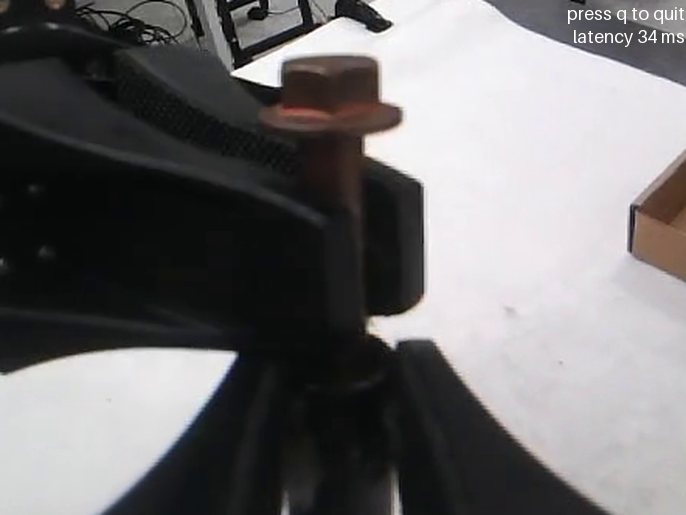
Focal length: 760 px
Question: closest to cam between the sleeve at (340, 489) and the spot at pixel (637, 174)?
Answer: the sleeve at (340, 489)

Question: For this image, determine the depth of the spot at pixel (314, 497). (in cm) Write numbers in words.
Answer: twelve centimetres

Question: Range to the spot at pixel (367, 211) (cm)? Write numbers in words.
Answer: twelve centimetres

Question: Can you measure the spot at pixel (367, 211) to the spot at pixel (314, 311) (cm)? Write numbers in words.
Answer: two centimetres

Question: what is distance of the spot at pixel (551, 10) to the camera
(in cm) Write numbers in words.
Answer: seventy-two centimetres

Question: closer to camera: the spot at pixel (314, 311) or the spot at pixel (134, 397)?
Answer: the spot at pixel (314, 311)

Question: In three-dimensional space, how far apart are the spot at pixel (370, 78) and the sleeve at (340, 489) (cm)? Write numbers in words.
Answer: six centimetres

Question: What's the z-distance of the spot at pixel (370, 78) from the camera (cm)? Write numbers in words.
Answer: ten centimetres

